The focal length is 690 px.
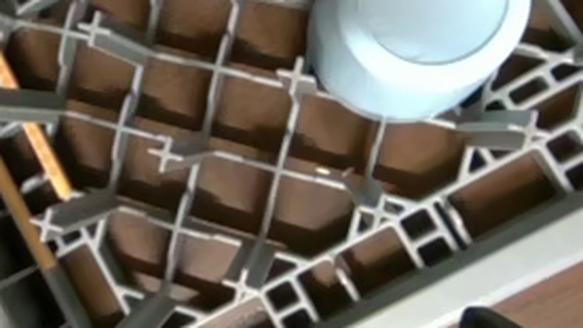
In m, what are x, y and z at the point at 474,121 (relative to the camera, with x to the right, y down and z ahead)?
(0.072, -0.018, 0.304)

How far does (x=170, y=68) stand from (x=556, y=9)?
16.7 cm

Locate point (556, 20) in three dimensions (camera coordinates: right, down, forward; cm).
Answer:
(10.7, -6.0, 31.0)

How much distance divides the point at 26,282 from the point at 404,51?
200mm

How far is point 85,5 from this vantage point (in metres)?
0.321

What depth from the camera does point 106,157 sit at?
1.085 ft

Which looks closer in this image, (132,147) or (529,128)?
(529,128)

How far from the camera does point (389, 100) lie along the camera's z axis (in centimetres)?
25.6

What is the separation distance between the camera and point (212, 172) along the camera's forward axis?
328mm

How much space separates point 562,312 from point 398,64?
0.162 m

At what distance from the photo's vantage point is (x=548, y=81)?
30.8 centimetres

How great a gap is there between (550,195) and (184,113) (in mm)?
162

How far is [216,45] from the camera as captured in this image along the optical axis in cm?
32.6

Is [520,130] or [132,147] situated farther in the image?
[132,147]

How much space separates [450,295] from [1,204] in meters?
0.206

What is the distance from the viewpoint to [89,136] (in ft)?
1.082

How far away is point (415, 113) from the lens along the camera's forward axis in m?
0.281

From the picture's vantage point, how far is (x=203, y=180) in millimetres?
329

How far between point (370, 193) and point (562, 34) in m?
0.106

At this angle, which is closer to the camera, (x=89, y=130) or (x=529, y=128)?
(x=529, y=128)

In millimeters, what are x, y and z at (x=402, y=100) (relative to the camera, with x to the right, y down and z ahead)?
(37, -23, 253)
